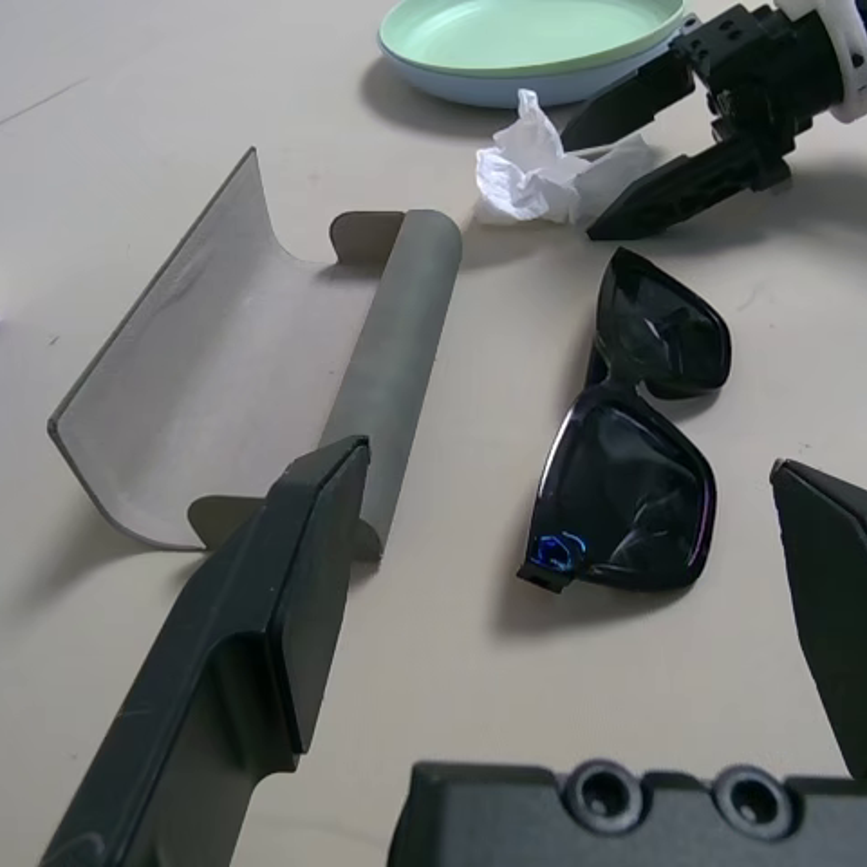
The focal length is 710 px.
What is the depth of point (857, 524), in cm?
9.8
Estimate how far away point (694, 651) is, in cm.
19.2
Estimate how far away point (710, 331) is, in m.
0.266
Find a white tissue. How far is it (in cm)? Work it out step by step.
Location: (528, 179)
Opposite edges: (485, 148), (612, 200)
Size in the image = sqrt((612 - 485)^2 + (200 - 148)^2) = 137 px
Real size: about 6.1 cm
Depth = focal length * real size / size in the image = 710 * 6.1 / 137 = 31.6 cm
